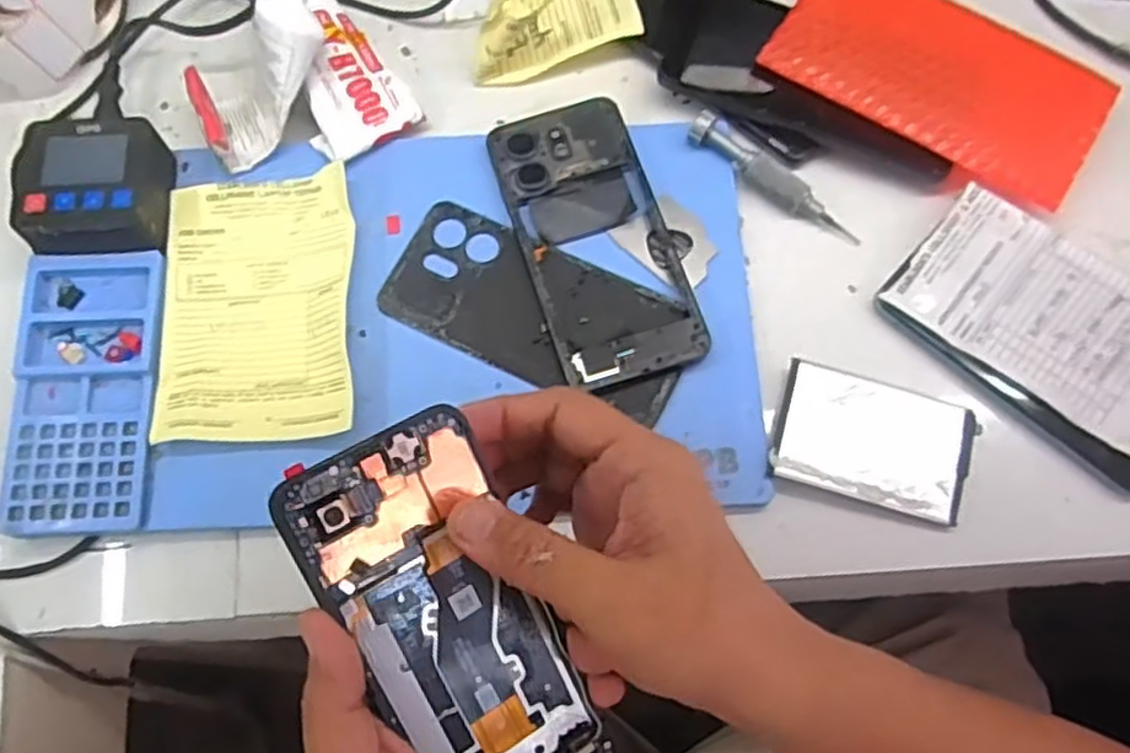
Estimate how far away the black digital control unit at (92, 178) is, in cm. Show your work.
Edge pixels: (10, 186), (175, 186)
True size ~ 8.8 cm
Apparent size = 175 - 10 = 165 px
Focal length ~ 820 px
Distance = focal length * true size / apparent size = 820 * 8.8 / 165 = 43.7 cm
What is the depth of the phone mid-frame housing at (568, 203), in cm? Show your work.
Edge pixels: (556, 108), (647, 378)
True size ~ 15.2 cm
Apparent size = sqrt((647 - 556)**2 + (378 - 108)**2) = 285 px
Distance = focal length * true size / apparent size = 820 * 15.2 / 285 = 43.7 cm
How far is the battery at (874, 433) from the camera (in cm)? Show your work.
Edge pixels: (774, 414), (967, 472)
True size ~ 10.0 cm
Apparent size = sqrt((967 - 774)**2 + (472 - 414)**2) = 202 px
Distance = focal length * true size / apparent size = 820 * 10.0 / 202 = 40.6 cm
